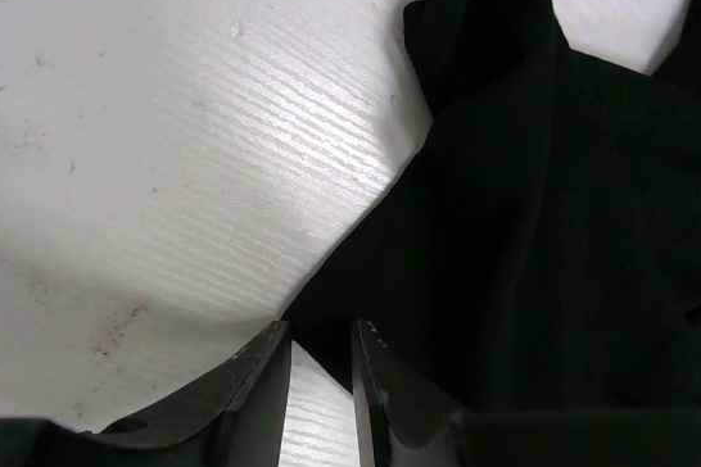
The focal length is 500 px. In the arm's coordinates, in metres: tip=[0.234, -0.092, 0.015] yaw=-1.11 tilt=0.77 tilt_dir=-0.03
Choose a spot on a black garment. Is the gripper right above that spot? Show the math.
Black garment: pixel (555, 259)
Going straight down, the gripper lands at: (312, 328)
Error right in the picture: about 0.085 m
Error up in the picture: about 0.017 m
Picture right, in the arm's axes = (cos(yaw), sin(yaw)) = (cos(-1.11), sin(-1.11)) = (0.445, -0.896)
Picture up, in the arm's axes = (-sin(yaw), cos(yaw)) = (0.896, 0.445)
Move = error right * picture right + error up * picture up = 0.085 * (0.445, -0.896) + 0.017 * (0.896, 0.445) = (0.053, -0.069) m
Target = tip + move = (0.234, -0.092) + (0.053, -0.069) = (0.287, -0.161) m
Length of the move = sqrt(0.053^2 + (-0.069)^2) = 0.087 m
Lined up (within 0.02 m)? 0.087 >= 0.02, so no
